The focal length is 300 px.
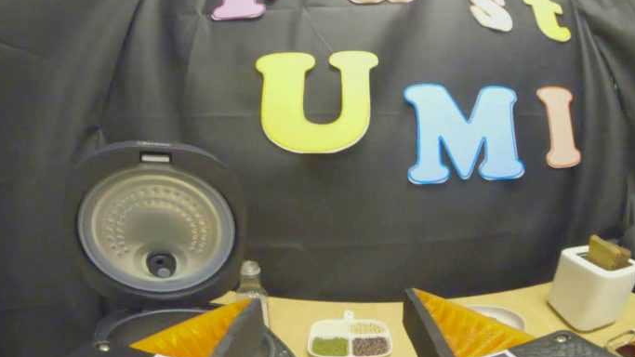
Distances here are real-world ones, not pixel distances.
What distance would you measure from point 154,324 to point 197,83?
0.78 meters

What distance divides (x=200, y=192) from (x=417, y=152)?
61.6cm

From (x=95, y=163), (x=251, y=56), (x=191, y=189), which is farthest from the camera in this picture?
(x=251, y=56)

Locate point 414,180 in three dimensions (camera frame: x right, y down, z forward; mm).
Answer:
(270, 11, 800)

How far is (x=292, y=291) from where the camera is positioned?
0.82 meters

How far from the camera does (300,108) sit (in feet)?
2.69

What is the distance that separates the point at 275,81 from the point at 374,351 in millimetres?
827

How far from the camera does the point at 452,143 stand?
2.540 feet

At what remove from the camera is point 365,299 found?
0.82 metres

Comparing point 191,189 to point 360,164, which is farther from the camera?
point 360,164

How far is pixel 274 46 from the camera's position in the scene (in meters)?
0.85

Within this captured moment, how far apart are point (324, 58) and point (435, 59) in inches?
13.55

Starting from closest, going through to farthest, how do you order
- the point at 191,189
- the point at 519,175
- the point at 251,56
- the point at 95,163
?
the point at 95,163 → the point at 191,189 → the point at 519,175 → the point at 251,56

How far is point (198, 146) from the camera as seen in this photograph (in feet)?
2.68

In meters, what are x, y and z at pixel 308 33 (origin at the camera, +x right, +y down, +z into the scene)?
(-0.036, -0.524, 0.843)

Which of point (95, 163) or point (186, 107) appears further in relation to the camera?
point (186, 107)

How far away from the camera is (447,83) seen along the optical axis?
783mm

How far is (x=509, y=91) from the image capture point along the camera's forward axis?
29.13 inches

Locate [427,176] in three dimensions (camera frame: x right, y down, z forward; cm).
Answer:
(30.7, -0.3, 79.3)

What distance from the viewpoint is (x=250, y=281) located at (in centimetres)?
54.1

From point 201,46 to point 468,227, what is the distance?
106.3cm

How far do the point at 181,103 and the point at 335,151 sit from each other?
50.1 cm
